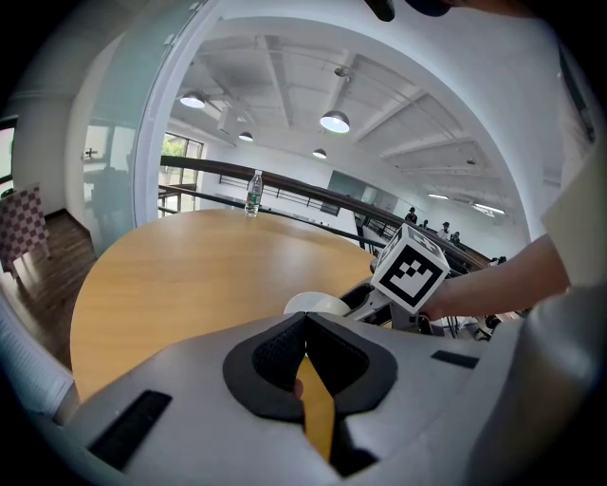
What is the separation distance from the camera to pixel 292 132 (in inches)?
192.18

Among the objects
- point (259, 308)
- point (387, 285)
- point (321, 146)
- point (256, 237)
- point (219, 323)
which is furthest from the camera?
point (321, 146)

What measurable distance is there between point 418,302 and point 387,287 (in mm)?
42

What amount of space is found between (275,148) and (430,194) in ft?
24.683

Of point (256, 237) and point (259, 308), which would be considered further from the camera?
point (256, 237)

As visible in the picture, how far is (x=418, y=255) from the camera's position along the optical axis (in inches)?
4.99

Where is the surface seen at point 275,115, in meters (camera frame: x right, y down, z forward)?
(-1.023, -4.529, 4.099)

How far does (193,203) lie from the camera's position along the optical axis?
4.592 metres

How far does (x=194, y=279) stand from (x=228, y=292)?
77mm

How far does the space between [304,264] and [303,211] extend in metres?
4.896

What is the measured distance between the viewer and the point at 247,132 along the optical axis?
167.99 inches

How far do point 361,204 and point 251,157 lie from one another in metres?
5.935

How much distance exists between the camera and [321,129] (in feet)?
15.393

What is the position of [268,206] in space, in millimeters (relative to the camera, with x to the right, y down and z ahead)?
(-1300, -1300, 5121)

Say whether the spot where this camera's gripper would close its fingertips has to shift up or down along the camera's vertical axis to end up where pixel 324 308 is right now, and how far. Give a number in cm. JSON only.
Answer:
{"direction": "down", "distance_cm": 6.3}

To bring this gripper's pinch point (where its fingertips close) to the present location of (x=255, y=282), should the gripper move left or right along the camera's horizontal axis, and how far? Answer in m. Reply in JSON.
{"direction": "left", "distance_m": 0.114}

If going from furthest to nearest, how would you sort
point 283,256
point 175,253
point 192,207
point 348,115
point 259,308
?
point 192,207 > point 348,115 > point 283,256 > point 175,253 > point 259,308

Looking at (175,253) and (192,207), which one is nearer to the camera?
(175,253)

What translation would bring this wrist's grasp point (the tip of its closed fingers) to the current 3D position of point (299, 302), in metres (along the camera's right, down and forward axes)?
(-0.018, 0.066, 0.159)

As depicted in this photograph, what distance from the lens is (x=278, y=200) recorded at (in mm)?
5093

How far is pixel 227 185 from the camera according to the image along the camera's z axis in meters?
5.170

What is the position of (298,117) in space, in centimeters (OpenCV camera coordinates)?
(-20.9, -448.2, 420.0)

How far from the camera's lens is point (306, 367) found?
6.48 inches

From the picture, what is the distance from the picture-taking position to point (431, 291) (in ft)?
0.401

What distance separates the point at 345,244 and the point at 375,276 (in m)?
0.587

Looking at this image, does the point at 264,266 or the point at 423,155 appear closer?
the point at 264,266

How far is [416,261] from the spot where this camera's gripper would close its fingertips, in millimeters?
117
